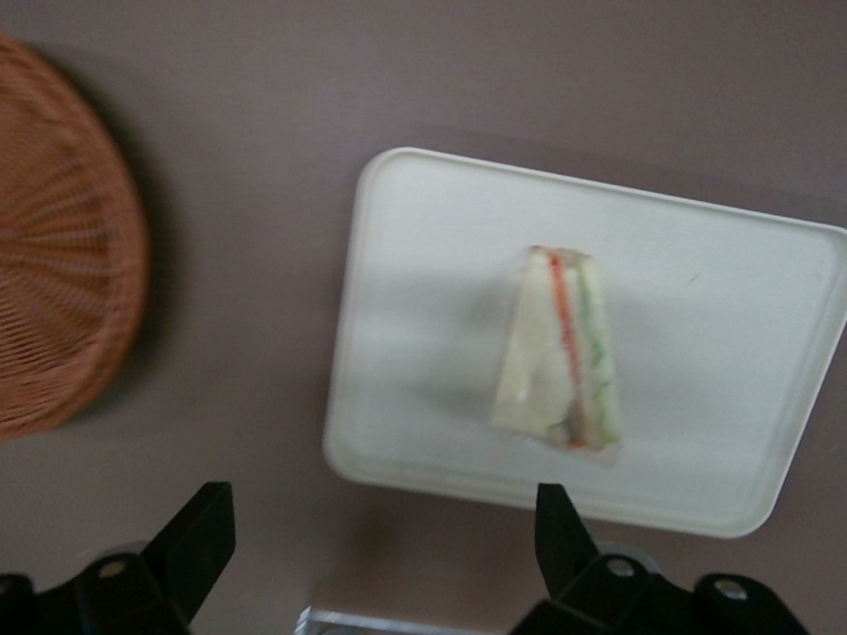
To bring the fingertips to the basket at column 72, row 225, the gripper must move 24.3 cm left, 8.8 cm up and 22.3 cm forward.
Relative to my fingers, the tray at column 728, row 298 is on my right.
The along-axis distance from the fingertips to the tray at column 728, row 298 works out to 22.7 cm.
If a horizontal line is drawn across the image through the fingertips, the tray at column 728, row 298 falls above it.
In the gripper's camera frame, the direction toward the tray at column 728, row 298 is up.
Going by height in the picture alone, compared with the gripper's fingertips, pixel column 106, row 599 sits lower.
